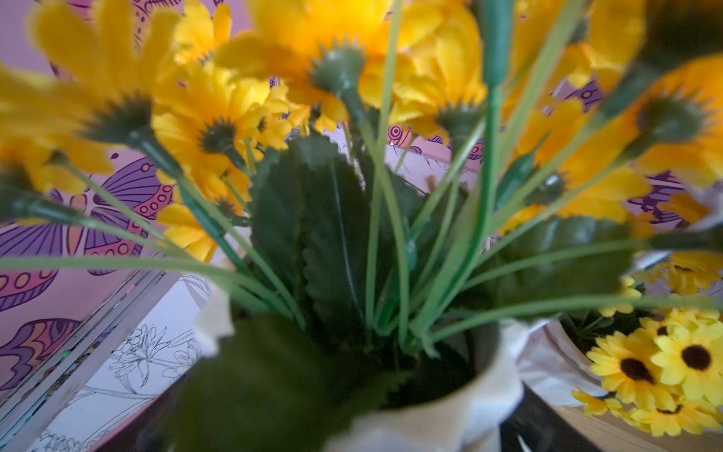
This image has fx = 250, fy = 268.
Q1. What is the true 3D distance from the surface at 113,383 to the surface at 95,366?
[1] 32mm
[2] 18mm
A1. 1

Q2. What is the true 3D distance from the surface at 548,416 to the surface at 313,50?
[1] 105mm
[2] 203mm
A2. 1

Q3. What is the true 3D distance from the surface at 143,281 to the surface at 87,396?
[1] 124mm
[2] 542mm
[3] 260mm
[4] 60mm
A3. 1

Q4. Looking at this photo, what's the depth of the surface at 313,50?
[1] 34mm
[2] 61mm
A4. 2

